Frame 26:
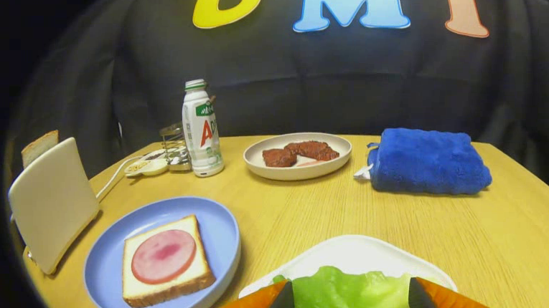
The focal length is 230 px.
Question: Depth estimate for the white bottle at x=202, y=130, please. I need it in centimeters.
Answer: 43.9

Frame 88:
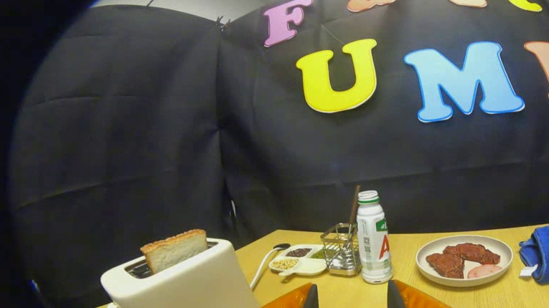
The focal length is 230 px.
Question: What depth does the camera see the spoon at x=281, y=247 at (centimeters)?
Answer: 63.9

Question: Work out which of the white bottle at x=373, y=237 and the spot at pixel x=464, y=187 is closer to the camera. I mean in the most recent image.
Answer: white bottle at x=373, y=237

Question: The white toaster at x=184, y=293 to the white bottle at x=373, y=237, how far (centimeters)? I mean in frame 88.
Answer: 32.4

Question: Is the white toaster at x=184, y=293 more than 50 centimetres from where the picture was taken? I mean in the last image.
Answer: Nope

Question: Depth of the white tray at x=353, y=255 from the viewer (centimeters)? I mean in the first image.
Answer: 18.8

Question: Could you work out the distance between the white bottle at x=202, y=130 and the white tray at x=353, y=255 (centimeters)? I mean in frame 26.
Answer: 36.4

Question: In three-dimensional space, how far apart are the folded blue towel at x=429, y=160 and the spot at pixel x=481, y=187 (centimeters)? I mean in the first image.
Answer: 9.8

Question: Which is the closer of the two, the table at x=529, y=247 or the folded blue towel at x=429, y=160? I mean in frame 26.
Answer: table

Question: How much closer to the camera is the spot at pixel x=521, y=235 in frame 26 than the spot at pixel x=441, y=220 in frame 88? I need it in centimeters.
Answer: 41.8

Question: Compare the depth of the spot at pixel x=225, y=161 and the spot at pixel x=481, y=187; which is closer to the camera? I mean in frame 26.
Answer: spot at pixel x=481, y=187

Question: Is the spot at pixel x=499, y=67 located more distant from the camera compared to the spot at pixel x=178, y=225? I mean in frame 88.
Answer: Nope

